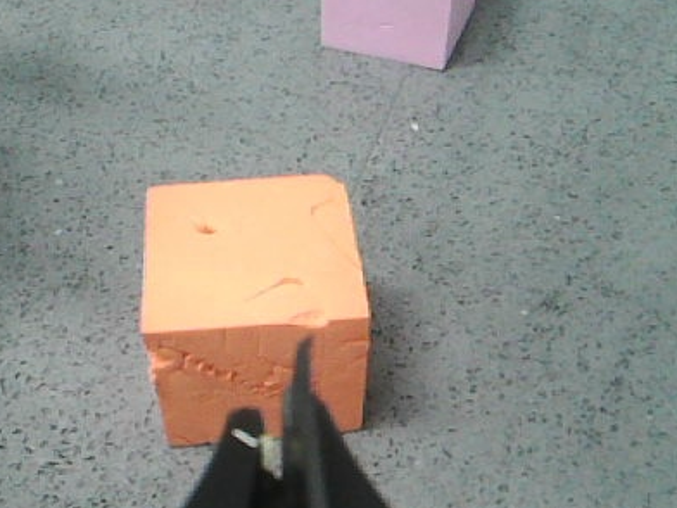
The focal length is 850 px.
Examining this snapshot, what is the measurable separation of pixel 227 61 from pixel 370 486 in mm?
349

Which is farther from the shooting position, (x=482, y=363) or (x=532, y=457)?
(x=482, y=363)

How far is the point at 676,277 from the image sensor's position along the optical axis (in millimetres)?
326

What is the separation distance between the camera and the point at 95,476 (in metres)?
0.261

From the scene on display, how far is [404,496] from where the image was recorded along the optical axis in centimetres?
26.2

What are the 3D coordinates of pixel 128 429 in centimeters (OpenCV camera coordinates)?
(-6.8, 5.7, 27.3)

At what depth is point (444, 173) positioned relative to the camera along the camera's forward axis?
36.2 centimetres

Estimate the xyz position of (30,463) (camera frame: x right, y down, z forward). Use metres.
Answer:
(-0.097, 0.066, 0.263)

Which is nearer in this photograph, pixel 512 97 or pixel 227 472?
pixel 227 472

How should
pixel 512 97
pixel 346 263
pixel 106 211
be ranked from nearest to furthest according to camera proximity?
1. pixel 346 263
2. pixel 106 211
3. pixel 512 97

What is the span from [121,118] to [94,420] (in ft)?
0.526

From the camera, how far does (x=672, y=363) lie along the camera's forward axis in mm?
299

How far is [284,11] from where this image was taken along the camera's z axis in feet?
1.461

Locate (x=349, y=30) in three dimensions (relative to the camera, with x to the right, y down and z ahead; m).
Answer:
(0.005, -0.108, 0.412)

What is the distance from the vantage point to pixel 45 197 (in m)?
0.346

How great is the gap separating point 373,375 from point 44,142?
187 mm

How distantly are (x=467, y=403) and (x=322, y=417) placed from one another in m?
0.184

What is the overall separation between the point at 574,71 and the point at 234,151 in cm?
16.7

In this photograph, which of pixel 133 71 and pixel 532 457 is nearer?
pixel 532 457

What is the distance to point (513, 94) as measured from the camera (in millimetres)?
400

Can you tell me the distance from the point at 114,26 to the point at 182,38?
0.038 m

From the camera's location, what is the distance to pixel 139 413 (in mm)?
277

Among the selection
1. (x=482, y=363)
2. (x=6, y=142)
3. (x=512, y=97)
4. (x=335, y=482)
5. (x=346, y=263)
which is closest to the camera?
(x=335, y=482)
